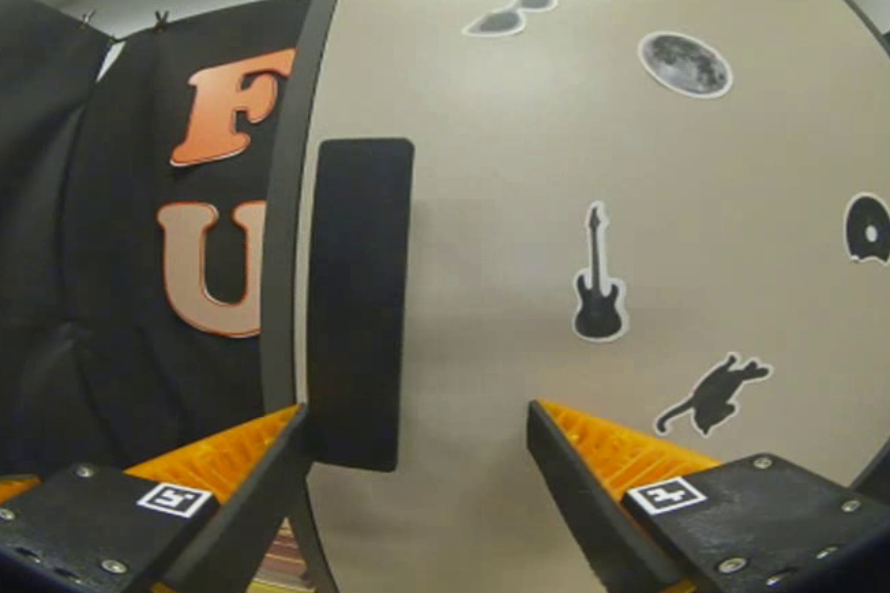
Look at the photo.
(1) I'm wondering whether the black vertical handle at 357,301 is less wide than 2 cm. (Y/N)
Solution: N
